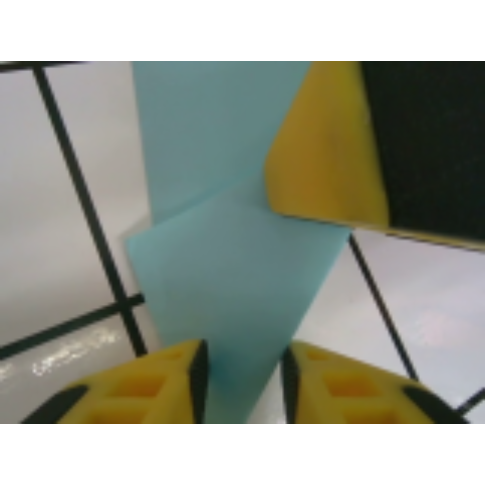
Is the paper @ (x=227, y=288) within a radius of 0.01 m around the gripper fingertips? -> Nope
